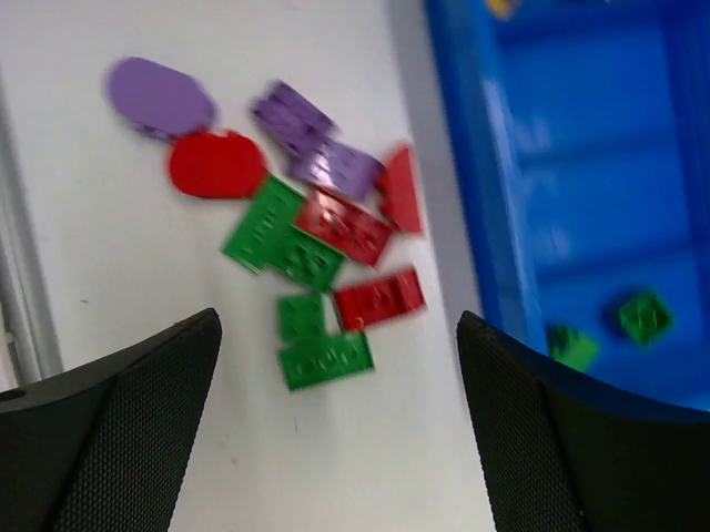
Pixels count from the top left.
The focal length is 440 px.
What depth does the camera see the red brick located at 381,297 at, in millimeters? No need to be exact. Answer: 300
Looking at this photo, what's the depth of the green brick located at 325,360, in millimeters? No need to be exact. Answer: 312
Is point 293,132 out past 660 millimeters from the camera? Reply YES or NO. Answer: NO
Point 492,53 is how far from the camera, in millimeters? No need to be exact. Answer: 229
